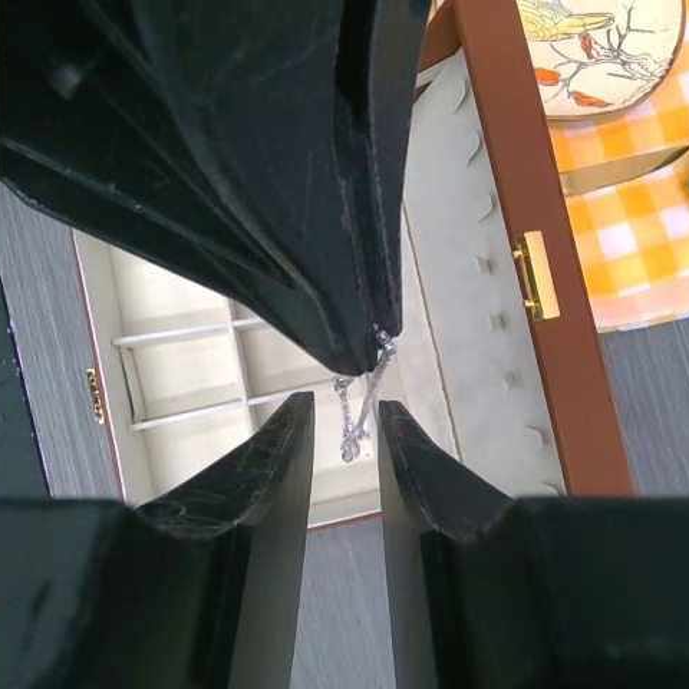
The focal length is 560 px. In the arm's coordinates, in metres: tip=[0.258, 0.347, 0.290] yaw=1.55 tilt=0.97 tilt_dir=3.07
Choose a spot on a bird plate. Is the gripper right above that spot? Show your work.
Bird plate: at (602, 53)
Where the gripper would land: (319, 403)
Gap right in the image ≈ 0.215 m
Gap up in the image ≈ 0.277 m
Image right, in the arm's axes = (cos(yaw), sin(yaw)) = (cos(1.55), sin(1.55)) = (0.021, 1.000)
Image up, in the arm's axes = (-sin(yaw), cos(yaw)) = (-1.000, 0.021)
Move = gap right * image right + gap up * image up = 0.215 * (0.021, 1.000) + 0.277 * (-1.000, 0.021) = (-0.272, 0.221) m
Target = tip + move = (0.258, 0.347) + (-0.272, 0.221) = (-0.014, 0.568) m
Distance to move = sqrt((-0.272)^2 + 0.221^2) = 0.350 m
Lined up (within 0.02 m)? 0.350 >= 0.02, so no
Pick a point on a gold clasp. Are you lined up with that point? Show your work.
Gold clasp: at (541, 300)
Where the gripper would land: (319, 403)
Gap right in the image ≈ 0.073 m
Gap up in the image ≈ 0.040 m
Image right, in the arm's axes = (cos(yaw), sin(yaw)) = (cos(1.55), sin(1.55)) = (0.021, 1.000)
Image up, in the arm's axes = (-sin(yaw), cos(yaw)) = (-1.000, 0.021)
Move = gap right * image right + gap up * image up = 0.073 * (0.021, 1.000) + 0.040 * (-1.000, 0.021) = (-0.038, 0.074) m
Target = tip + move = (0.258, 0.347) + (-0.038, 0.074) = (0.220, 0.421) m
Distance to move = sqrt((-0.038)^2 + 0.074^2) = 0.083 m
Lined up (within 0.02 m)? 0.083 >= 0.02, so no
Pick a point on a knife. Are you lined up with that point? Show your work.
Knife: at (583, 180)
Where the gripper would land: (319, 403)
Gap right in the image ≈ 0.202 m
Gap up in the image ≈ 0.176 m
Image right, in the arm's axes = (cos(yaw), sin(yaw)) = (cos(1.55), sin(1.55)) = (0.021, 1.000)
Image up, in the arm's axes = (-sin(yaw), cos(yaw)) = (-1.000, 0.021)
Move = gap right * image right + gap up * image up = 0.202 * (0.021, 1.000) + 0.176 * (-1.000, 0.021) = (-0.172, 0.206) m
Target = tip + move = (0.258, 0.347) + (-0.172, 0.206) = (0.086, 0.553) m
Distance to move = sqrt((-0.172)^2 + 0.206^2) = 0.268 m
Lined up (within 0.02 m)? 0.268 >= 0.02, so no
